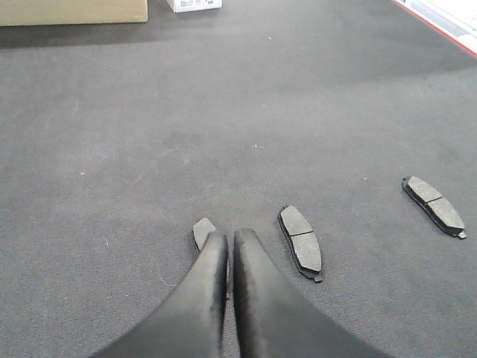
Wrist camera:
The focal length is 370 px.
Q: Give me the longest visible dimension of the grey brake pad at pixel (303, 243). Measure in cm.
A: 11
